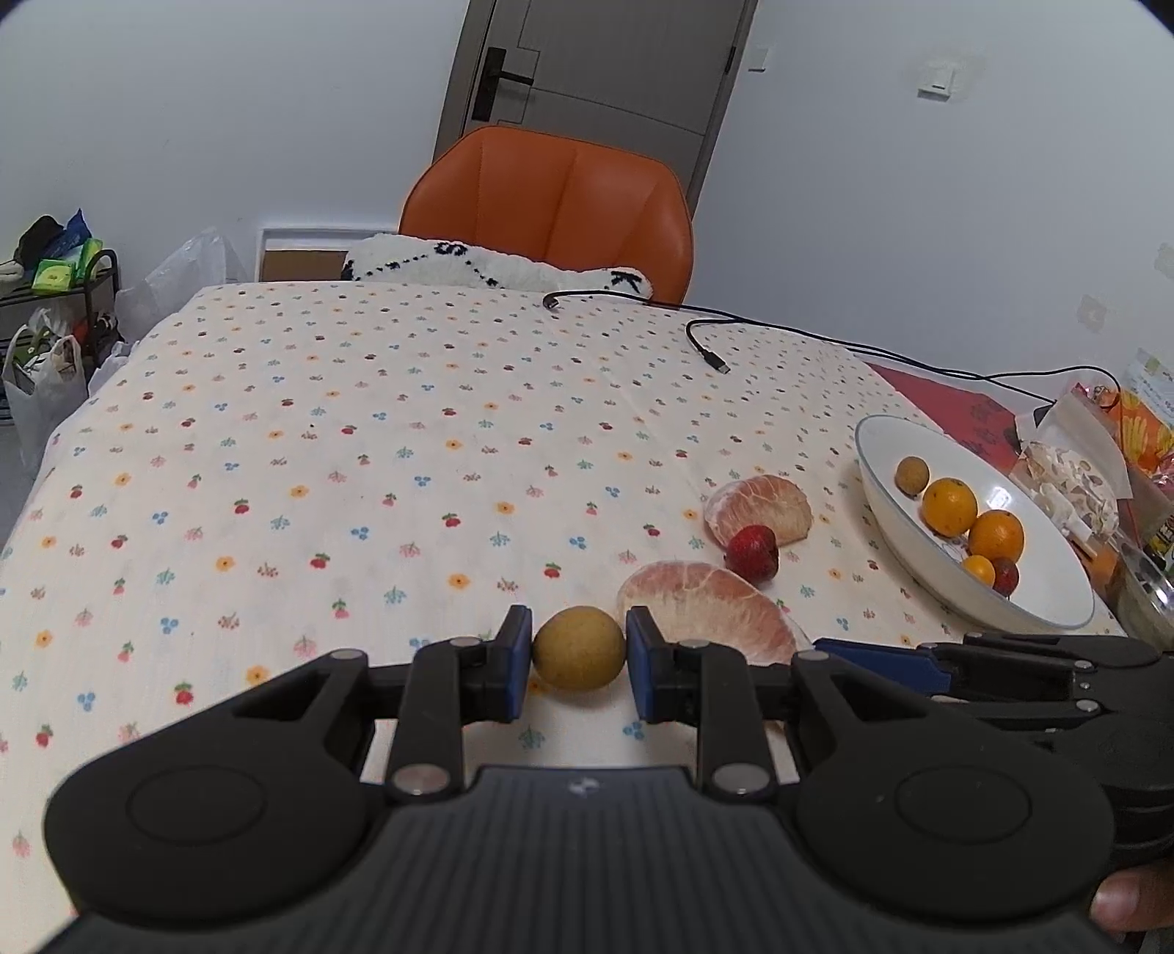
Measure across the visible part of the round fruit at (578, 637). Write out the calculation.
Real size ≈ 2.6 cm
Endpoints: (578, 606), (578, 693)
Size in the image = 693 - 606 = 87 px
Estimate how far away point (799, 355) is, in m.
0.54
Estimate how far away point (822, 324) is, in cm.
123.5
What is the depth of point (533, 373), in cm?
35.0
